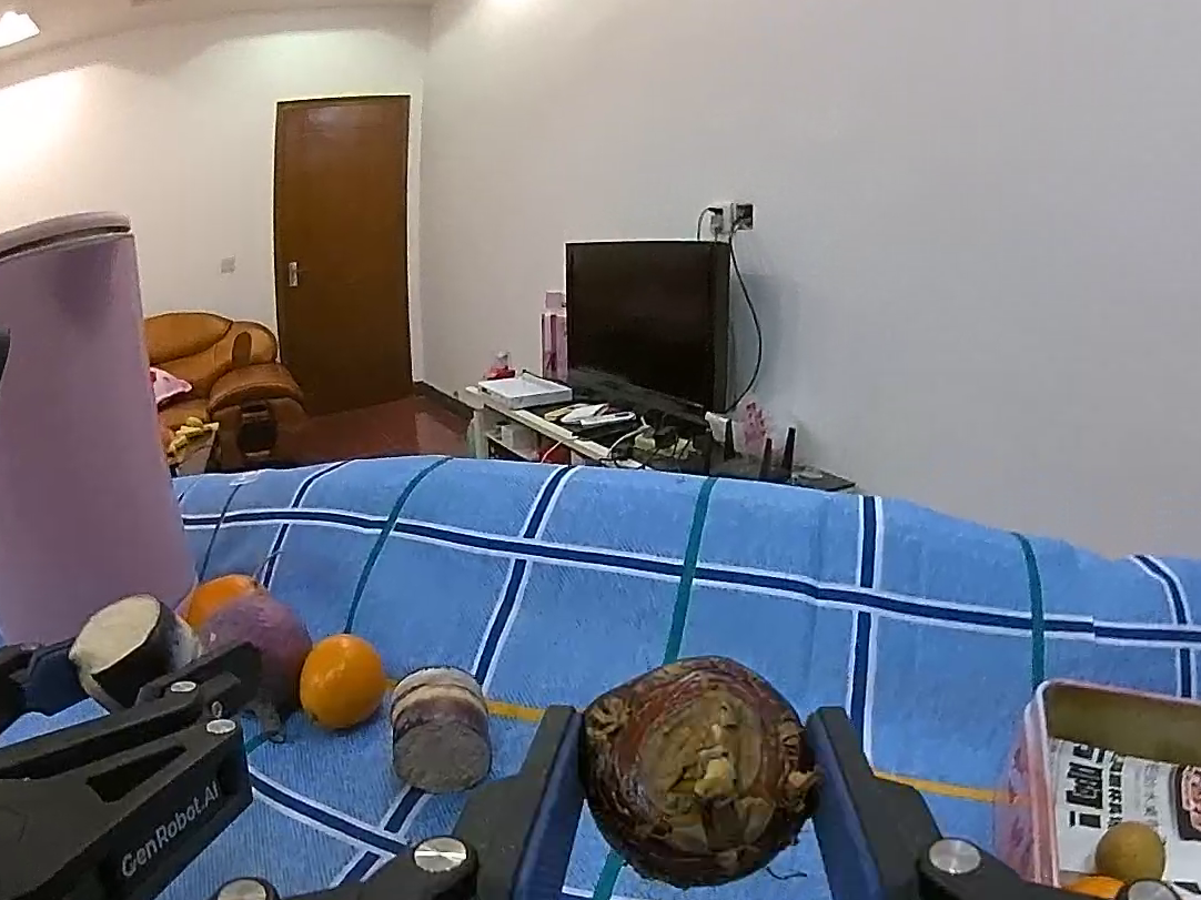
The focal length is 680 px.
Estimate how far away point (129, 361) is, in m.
0.251
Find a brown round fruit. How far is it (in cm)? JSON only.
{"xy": [697, 768], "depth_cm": 10.0}
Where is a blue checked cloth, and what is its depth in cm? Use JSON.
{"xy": [549, 583], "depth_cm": 30.5}
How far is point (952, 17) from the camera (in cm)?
102.4
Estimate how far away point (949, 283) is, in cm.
126.0
